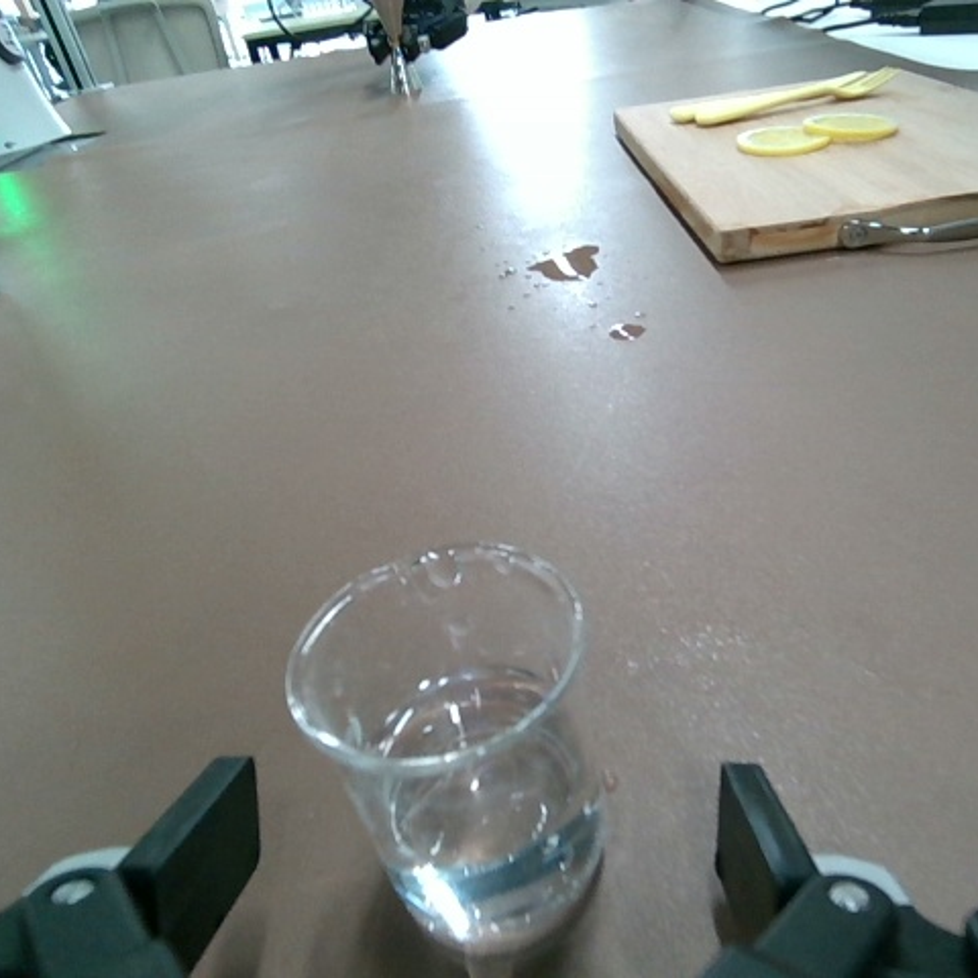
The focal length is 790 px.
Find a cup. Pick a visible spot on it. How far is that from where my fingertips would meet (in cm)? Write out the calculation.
Where the fingertips would meet: pixel (495, 779), depth ≈ 16.4 cm
Cup: pixel (430, 673), depth ≈ 17.0 cm
Forward = object depth - fingertip depth = 17.0 - 16.4 = 0.6 cm
Right of the fingertips ≈ -1.4 cm
Down from the fingertips ≈ -2.1 cm
Straight-line distance = √(forward² + right² + down²) = √(0.6² + (-1.4)² + (-2.1)²) = 2.6 cm
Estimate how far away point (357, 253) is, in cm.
48.4
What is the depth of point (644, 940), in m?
0.140
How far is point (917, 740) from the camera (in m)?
0.165
